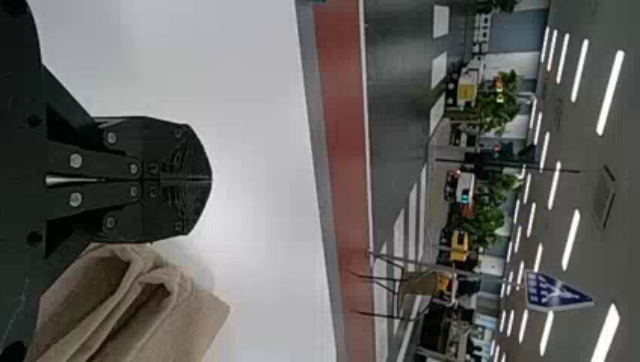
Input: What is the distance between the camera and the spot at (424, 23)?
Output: About 5.28 metres.
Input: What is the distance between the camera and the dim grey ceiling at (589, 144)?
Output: About 5.57 metres.
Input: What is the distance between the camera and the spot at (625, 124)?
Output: About 4.42 metres.
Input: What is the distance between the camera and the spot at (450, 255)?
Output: About 9.21 metres.
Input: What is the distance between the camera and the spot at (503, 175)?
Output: About 9.48 metres.
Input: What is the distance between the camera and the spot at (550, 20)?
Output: About 9.00 metres.
